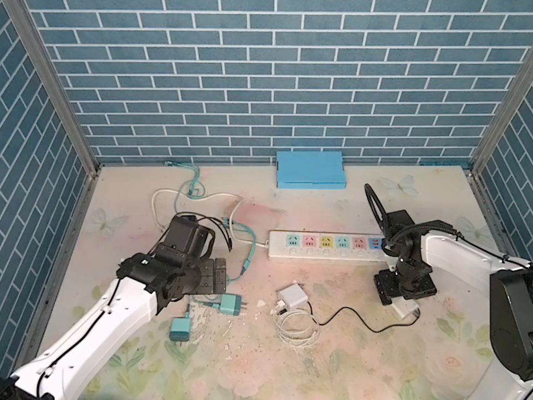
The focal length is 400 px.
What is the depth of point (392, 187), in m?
1.196
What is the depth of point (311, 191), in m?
1.178
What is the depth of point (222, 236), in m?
0.687
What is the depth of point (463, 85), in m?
1.069
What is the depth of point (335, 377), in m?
0.847
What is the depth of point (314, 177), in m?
1.215
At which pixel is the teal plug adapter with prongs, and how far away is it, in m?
(231, 303), 0.923 m
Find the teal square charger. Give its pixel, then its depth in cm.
(180, 328), 88.6 cm
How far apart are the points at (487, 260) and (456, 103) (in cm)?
68.1
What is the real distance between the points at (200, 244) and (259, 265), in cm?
38.0
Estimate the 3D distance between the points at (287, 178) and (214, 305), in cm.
46.9
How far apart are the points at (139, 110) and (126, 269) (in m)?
0.670
